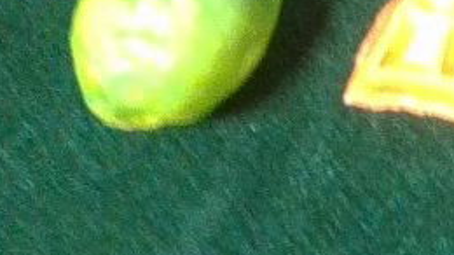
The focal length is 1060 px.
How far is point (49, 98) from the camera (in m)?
0.407
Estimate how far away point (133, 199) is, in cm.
39.8
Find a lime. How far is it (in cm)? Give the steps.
Pixel: (177, 11)
Edges: (74, 11), (278, 11)
Apparent size = 278 - 74 = 204 px
Actual size: about 6.8 cm
Distance from the camera = focal length * actual size / apparent size = 1060 * 6.8 / 204 = 35.3 cm
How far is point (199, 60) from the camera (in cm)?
34.9
